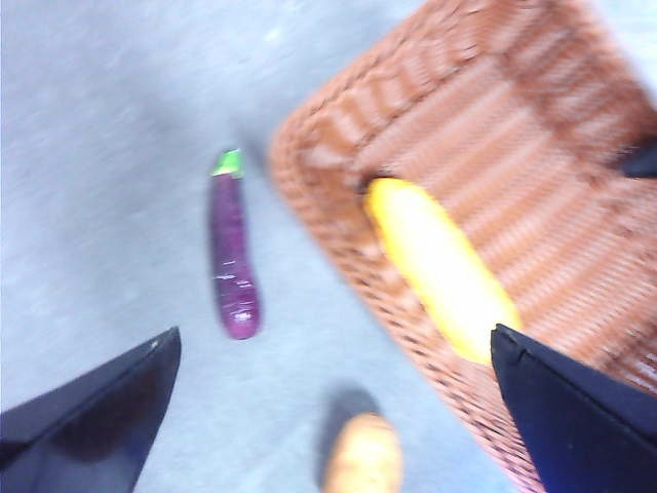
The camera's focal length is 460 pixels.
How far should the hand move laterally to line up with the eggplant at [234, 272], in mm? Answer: To line the gripper up with the eggplant at [234, 272], it needs to move 84 millimetres to the left.
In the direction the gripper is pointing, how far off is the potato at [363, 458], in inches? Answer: Looking down the gripper's axis, the fingertips are behind the potato at [363, 458] by 6.5 inches.
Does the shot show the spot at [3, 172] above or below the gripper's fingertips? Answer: The spot at [3, 172] appears above the gripper's fingertips in the shot.
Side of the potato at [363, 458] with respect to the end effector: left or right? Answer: Measured against the claw, the potato at [363, 458] lies right.
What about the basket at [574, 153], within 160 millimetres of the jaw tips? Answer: No
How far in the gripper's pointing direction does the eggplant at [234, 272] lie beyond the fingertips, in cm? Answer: In the gripper's forward direction, the gap from the tips to the eggplant at [234, 272] measures 23.9 centimetres.
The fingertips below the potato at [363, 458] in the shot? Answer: No.
